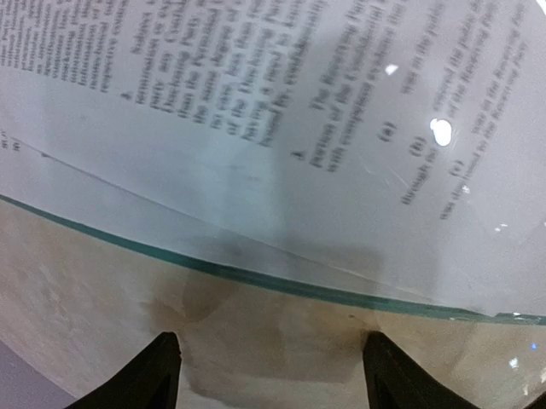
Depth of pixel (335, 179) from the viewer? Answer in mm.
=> 71 millimetres.
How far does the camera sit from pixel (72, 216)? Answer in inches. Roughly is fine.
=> It's about 3 inches away.
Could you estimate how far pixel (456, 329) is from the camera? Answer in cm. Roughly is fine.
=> The camera is 9 centimetres from pixel (456, 329).
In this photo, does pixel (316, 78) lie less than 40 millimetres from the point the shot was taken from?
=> no
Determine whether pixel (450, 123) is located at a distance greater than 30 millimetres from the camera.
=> yes
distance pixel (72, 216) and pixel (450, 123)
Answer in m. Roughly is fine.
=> ~0.12 metres
